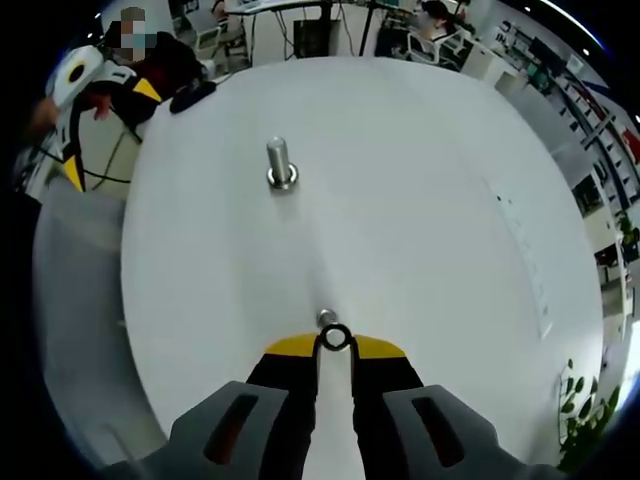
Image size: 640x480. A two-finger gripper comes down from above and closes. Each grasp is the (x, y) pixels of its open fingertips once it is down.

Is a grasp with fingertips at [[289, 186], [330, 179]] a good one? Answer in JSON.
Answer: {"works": false, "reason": "misses"}

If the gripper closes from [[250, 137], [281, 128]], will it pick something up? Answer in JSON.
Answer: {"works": false, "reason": "misses"}

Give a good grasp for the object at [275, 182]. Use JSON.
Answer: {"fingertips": [[260, 168], [299, 160]]}

